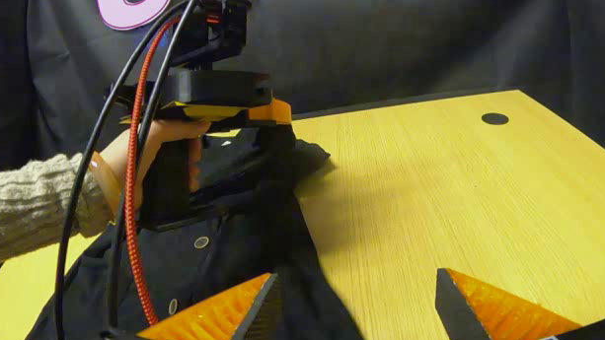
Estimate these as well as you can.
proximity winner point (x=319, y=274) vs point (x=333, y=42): Point (x=319, y=274)
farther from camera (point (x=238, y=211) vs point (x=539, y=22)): Point (x=539, y=22)
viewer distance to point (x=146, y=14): 27.4 inches
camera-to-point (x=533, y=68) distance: 28.1 inches
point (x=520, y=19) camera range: 25.2 inches
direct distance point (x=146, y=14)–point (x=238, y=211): 26.7 inches
